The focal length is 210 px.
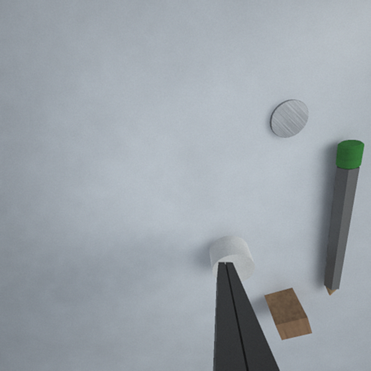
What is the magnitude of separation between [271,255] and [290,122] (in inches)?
3.84

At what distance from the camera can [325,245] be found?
148 millimetres

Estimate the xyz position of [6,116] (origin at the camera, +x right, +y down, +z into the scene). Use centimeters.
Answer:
(-8.9, -3.5, 10.3)

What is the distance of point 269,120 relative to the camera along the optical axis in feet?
0.346

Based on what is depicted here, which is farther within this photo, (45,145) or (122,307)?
(122,307)

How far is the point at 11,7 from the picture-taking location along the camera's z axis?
0.083m

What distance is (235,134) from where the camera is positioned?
109mm

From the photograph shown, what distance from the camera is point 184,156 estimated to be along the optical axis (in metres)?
0.114

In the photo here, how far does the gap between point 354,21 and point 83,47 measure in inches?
4.56

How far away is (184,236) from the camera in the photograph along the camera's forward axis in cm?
14.2

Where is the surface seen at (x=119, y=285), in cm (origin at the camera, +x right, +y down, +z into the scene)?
(-5.3, 8.0, 16.5)

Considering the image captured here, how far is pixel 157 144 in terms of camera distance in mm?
111

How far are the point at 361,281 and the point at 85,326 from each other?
0.801 ft

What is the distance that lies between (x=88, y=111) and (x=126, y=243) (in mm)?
88

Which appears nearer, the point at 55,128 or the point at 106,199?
the point at 55,128

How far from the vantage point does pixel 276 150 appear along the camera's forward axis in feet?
0.372

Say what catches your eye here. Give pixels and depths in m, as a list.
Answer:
- block [288,314]: 0.156 m
- coin [289,118]: 0.103 m
- pencil [342,209]: 0.121 m
- cap [233,254]: 0.127 m

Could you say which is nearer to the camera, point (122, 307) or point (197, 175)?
point (197, 175)
